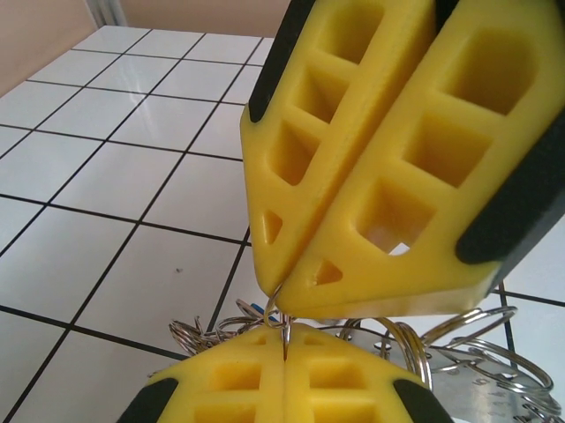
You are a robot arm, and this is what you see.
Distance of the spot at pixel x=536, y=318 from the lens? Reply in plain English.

About 24.1 centimetres.

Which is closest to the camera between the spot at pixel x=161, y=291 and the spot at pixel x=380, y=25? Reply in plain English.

It looks like the spot at pixel x=380, y=25 is nearer.

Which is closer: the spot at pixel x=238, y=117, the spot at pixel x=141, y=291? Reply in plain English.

The spot at pixel x=141, y=291 is closer to the camera.

